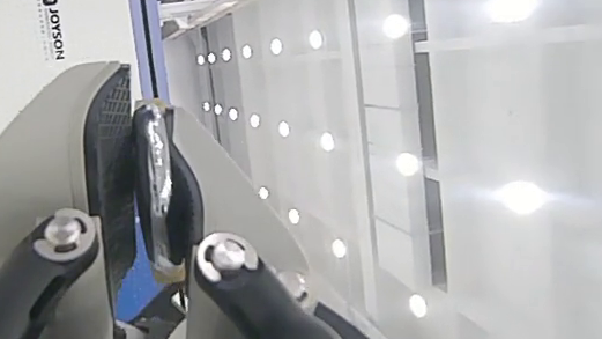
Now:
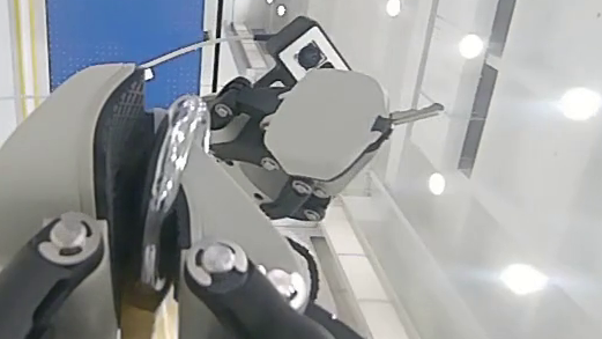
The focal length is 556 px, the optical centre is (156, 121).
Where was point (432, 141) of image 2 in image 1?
[401, 263]
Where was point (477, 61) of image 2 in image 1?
[418, 177]
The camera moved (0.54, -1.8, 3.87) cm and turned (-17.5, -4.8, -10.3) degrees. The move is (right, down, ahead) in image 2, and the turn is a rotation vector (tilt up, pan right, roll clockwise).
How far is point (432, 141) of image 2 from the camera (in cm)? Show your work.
Same point in image 1: (401, 263)
Lens distortion: small
With the camera's turn undone = (401, 263) rotated by (17.5, 4.8, 10.3) degrees = (432, 138)
Disparity in y = 138 - 141 = -3 px, too small to triangulate
Estimated depth ≈ 684.0 cm
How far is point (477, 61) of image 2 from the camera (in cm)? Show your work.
Same point in image 1: (418, 177)
Lens distortion: small
With the camera's turn undone = (418, 177) rotated by (17.5, 4.8, 10.3) degrees = (479, 58)
Disparity in y = 58 - 61 = -3 px, too small to triangulate
Estimated depth ≈ 624.0 cm
